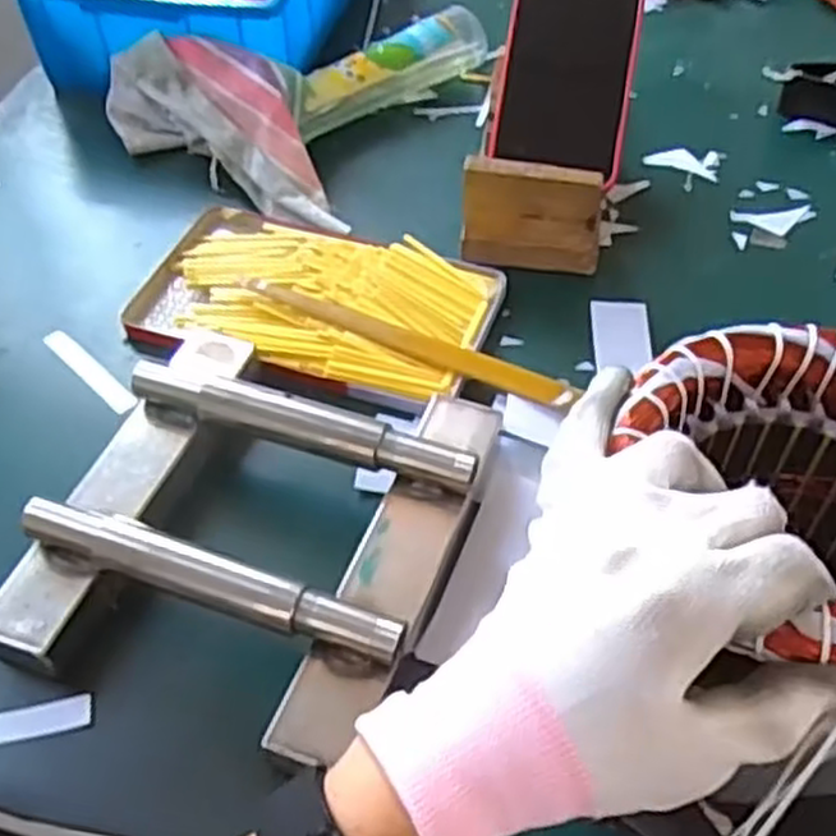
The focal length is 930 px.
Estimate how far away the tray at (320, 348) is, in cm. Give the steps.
Endpoints: (158, 264), (483, 344)
Real size ≈ 19.7 cm
Apparent size = sqrt((483 - 158)^2 + (344 - 264)^2) = 335 px
Distance = focal length * real size / apparent size = 930 * 19.7 / 335 = 54.7 cm
